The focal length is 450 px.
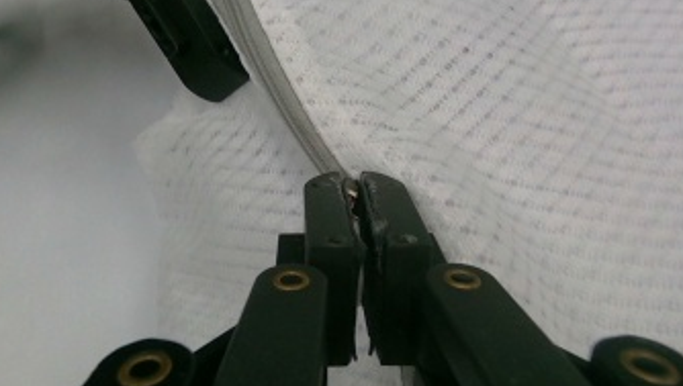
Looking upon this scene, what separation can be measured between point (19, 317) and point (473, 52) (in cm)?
19.1

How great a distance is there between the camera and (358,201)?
0.321ft

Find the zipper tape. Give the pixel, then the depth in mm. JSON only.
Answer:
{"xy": [281, 76], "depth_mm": 117}

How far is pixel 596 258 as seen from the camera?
0.112 metres

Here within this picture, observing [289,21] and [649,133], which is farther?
[649,133]

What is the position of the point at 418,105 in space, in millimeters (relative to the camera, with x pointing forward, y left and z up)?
(140, -24, 27)

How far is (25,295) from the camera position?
0.164 metres

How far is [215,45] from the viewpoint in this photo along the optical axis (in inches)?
4.80

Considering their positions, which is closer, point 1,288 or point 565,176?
point 565,176

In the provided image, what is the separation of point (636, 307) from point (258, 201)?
10.1 cm

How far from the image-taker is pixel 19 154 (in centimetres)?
20.4

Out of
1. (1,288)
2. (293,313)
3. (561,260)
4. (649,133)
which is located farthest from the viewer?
(1,288)

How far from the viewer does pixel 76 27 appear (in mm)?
245

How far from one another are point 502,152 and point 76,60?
0.218m

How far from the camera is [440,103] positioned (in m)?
0.143

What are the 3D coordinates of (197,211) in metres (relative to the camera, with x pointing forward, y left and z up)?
(0.157, 0.051, -0.007)

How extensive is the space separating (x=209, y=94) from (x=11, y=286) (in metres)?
0.114

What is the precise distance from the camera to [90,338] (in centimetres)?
14.9
